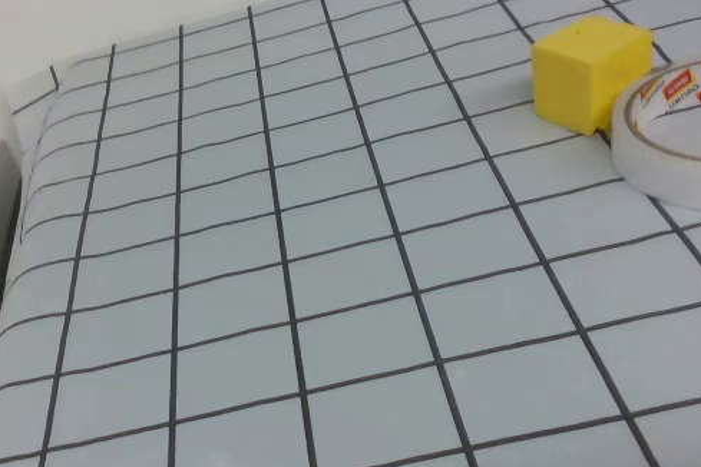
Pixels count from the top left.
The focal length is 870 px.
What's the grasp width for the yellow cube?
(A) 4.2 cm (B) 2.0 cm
A
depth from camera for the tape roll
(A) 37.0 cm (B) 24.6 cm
A
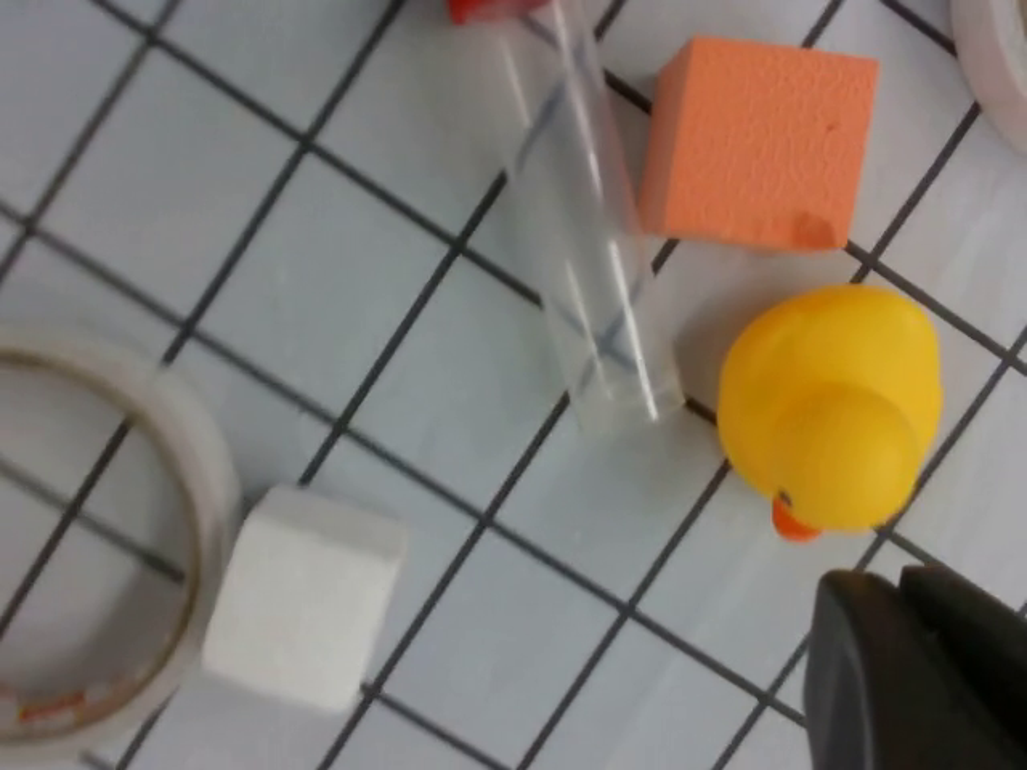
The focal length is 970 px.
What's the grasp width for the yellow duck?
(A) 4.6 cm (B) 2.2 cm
A
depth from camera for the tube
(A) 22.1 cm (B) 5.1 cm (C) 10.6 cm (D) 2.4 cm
A
